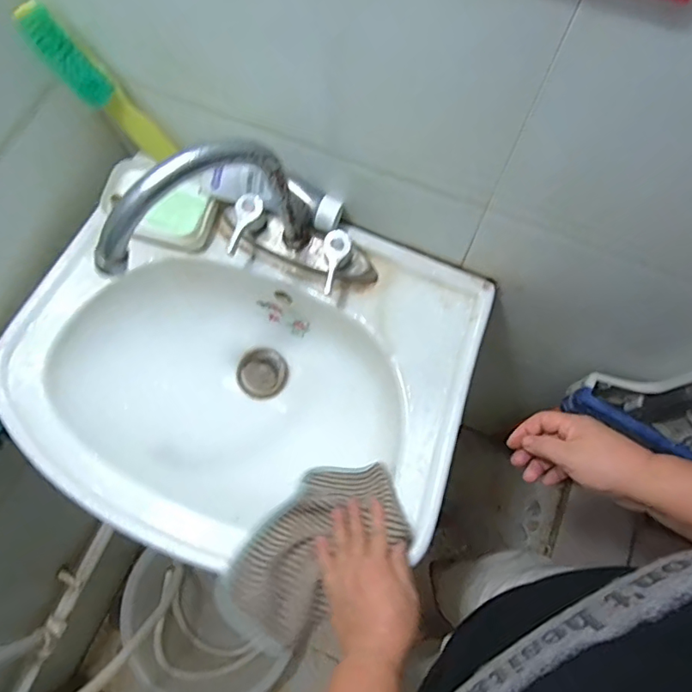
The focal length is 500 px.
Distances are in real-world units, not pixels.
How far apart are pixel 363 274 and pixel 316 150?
13.3 cm

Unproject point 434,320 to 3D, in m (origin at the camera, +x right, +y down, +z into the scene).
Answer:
(0.098, -0.028, 0.555)

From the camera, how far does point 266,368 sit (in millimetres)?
641

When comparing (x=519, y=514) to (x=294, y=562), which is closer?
(x=294, y=562)

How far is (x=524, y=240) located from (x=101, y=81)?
419mm

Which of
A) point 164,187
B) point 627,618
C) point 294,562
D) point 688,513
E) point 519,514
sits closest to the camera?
point 627,618

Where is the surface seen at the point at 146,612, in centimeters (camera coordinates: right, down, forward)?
(-41.1, 54.9, 103.9)

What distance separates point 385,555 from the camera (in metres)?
0.464

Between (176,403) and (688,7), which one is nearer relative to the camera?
(688,7)

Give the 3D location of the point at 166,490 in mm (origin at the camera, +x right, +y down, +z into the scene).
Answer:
(-198, 160, 558)

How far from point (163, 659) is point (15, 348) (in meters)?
0.791

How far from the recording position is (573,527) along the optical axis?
1056mm

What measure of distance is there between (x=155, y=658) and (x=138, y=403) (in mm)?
713

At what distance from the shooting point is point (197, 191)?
549 millimetres

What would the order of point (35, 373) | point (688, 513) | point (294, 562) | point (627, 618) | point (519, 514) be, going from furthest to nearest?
point (519, 514)
point (35, 373)
point (294, 562)
point (688, 513)
point (627, 618)

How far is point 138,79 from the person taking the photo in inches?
19.17

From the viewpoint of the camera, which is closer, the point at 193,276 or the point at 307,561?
the point at 307,561

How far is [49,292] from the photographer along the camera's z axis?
55.8cm

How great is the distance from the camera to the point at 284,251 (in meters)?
0.548

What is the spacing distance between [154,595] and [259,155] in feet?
3.322

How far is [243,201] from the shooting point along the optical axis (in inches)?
20.35

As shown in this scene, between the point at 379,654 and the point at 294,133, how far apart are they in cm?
45.5

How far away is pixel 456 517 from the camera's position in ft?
3.827
